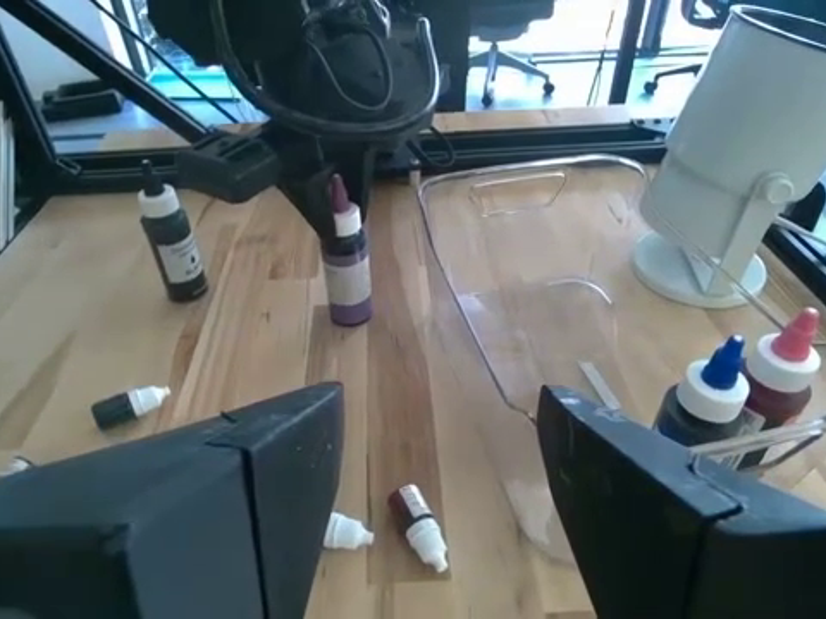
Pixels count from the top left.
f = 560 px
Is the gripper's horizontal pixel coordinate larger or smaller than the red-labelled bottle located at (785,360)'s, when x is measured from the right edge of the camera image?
Larger
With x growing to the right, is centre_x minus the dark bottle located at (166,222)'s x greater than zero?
Yes
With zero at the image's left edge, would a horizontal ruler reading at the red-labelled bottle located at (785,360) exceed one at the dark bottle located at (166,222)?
Yes
